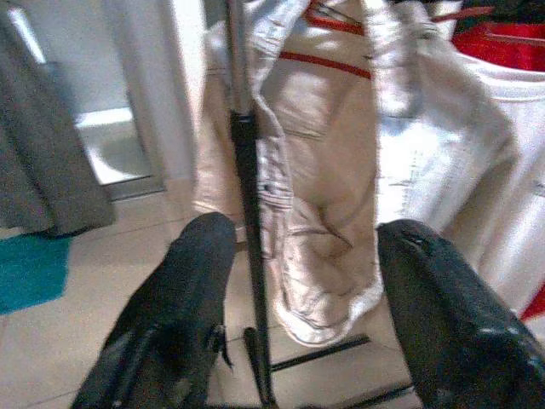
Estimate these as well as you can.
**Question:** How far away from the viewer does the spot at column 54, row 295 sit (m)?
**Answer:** 1.004 meters

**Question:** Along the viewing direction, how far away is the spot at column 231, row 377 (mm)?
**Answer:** 852 millimeters

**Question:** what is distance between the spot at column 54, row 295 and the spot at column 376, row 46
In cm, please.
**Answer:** 109.0 centimeters

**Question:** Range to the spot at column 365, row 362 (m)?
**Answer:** 0.878 meters

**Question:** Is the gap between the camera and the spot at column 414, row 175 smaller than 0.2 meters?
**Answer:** nope

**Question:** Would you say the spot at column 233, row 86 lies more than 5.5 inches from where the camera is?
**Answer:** yep

